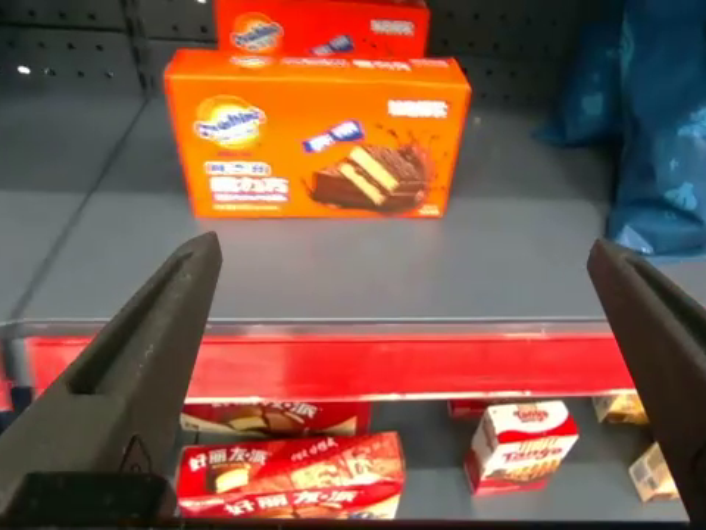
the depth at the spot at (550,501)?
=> about 60.1 cm
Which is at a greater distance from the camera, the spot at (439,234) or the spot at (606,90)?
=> the spot at (606,90)
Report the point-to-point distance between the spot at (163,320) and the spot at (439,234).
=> about 25.4 cm
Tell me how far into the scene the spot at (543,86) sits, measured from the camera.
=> about 46.4 cm
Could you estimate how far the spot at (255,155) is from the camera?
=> about 29.3 cm
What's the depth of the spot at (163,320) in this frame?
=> about 9.1 cm
